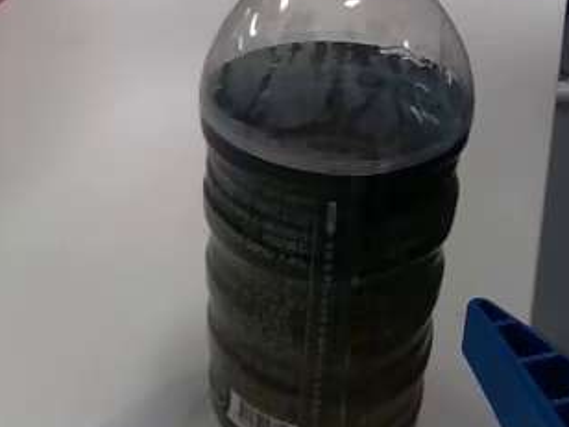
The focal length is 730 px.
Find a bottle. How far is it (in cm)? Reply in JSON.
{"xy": [337, 121], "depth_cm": 15.9}
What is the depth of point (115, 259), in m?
0.315
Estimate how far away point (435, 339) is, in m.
0.271
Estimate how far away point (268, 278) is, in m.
0.183
